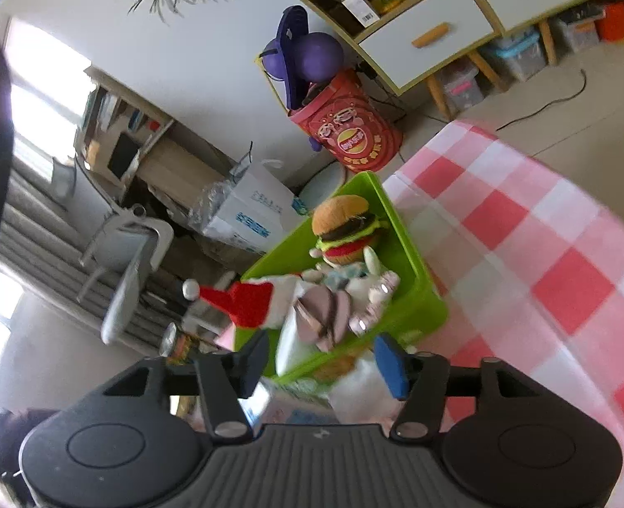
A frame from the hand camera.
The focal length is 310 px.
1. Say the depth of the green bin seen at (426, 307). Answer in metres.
Looks like 0.225 metres.
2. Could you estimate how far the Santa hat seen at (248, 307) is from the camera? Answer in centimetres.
Estimated at 32.3 centimetres.
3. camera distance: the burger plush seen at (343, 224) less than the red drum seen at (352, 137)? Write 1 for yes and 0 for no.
1
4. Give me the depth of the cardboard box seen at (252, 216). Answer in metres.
Somewhere near 1.116 metres.
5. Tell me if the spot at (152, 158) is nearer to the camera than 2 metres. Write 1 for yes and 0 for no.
1
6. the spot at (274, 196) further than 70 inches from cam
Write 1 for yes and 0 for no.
0
